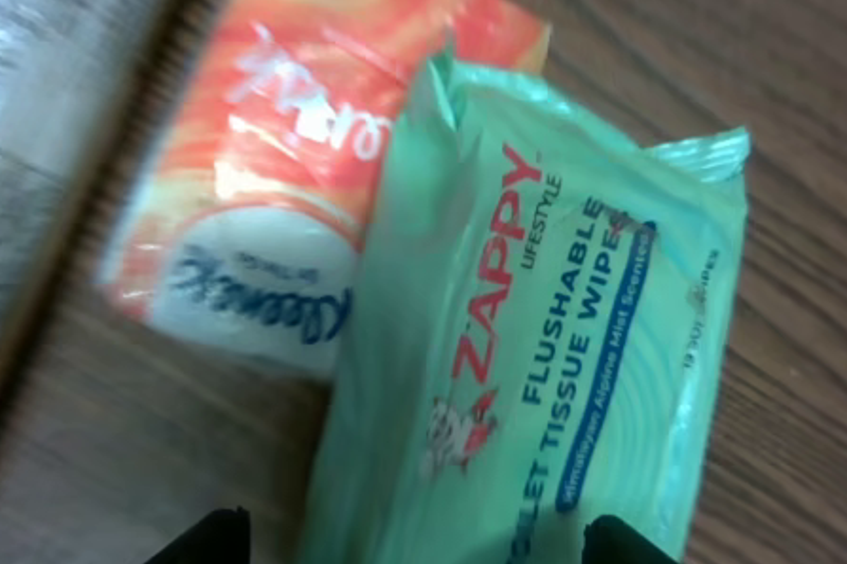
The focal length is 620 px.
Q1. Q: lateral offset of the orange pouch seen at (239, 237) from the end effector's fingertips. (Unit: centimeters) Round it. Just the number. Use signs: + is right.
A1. -3

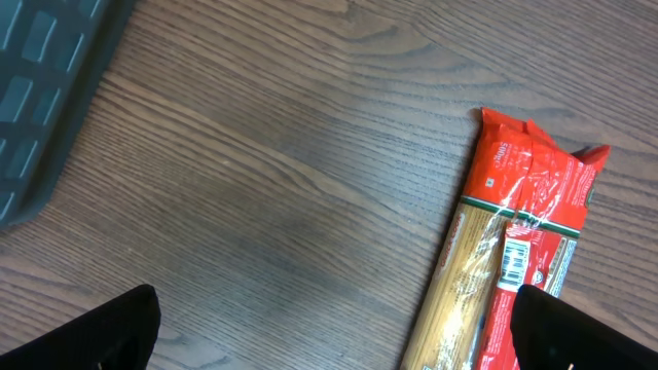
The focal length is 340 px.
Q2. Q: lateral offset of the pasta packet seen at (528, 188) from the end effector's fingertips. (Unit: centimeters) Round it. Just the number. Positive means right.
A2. +13

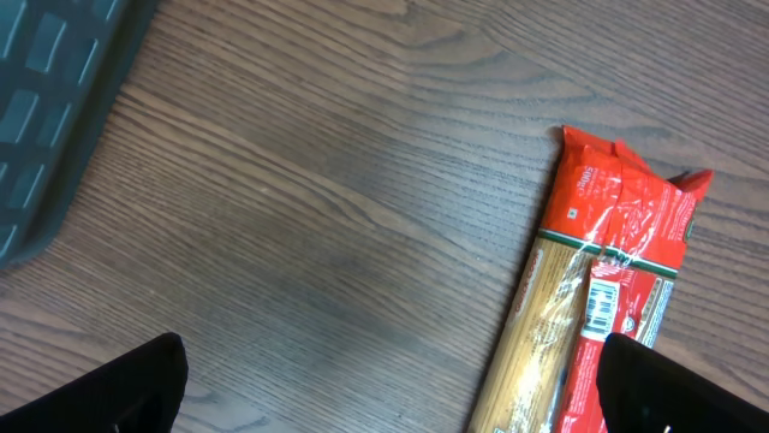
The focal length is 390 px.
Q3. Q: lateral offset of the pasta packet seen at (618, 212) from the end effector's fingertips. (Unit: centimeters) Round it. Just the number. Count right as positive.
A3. +13

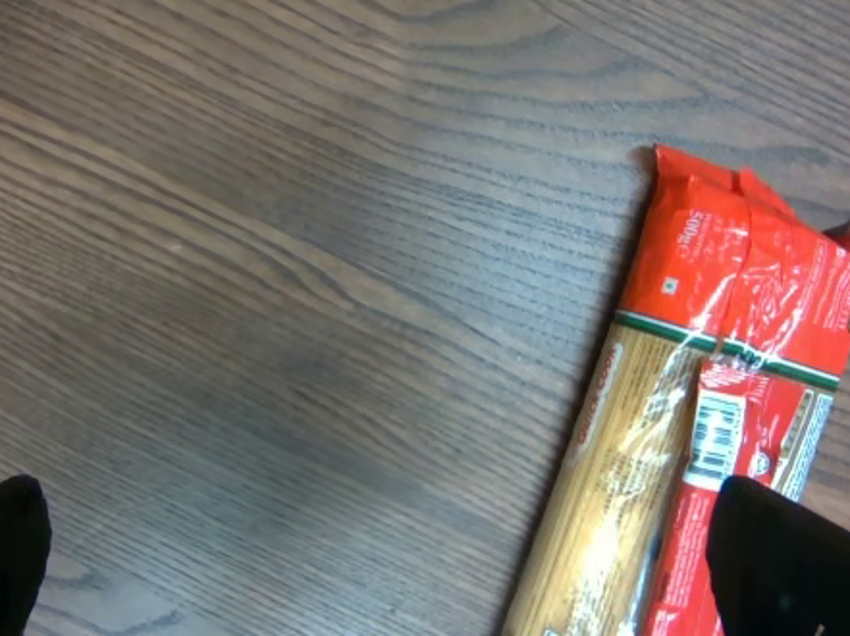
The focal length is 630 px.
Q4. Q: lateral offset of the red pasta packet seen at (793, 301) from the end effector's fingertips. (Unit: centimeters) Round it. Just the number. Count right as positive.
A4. +15

